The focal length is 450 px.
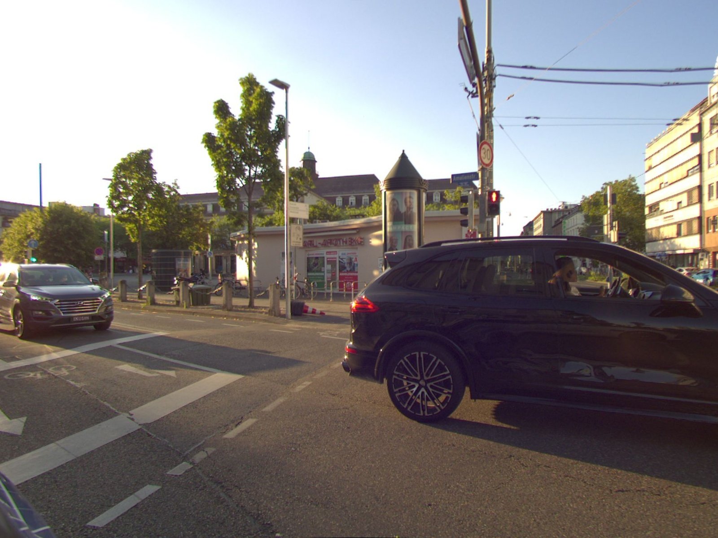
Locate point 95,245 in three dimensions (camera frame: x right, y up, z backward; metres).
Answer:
(-24.02, 2.04, -40.92)

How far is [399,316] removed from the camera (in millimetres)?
4213

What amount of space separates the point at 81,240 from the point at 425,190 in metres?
36.1

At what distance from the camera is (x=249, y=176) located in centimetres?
1658

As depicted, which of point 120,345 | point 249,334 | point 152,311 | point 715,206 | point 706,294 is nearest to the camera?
point 706,294

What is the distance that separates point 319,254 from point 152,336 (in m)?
17.1

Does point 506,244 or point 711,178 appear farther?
point 711,178

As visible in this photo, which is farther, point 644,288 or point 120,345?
point 120,345

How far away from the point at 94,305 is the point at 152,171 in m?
13.8

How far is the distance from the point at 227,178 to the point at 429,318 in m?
14.5

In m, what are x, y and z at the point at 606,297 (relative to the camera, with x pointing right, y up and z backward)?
(2.46, -0.28, -4.43)

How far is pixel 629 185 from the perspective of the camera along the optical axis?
256 feet

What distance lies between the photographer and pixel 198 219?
1373 inches

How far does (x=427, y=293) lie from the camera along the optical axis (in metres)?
4.21

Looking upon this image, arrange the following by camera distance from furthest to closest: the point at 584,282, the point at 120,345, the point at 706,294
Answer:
the point at 120,345, the point at 584,282, the point at 706,294

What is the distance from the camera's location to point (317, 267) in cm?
2705

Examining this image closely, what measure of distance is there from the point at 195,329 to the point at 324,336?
11.9 ft

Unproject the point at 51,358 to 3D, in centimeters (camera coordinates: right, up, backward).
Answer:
(-526, -150, -767)

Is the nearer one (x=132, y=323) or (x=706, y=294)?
(x=706, y=294)

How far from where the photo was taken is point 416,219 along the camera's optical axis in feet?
49.4

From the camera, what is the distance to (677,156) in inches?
2116

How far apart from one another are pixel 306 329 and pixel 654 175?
6597cm

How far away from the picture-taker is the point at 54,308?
33.0 ft
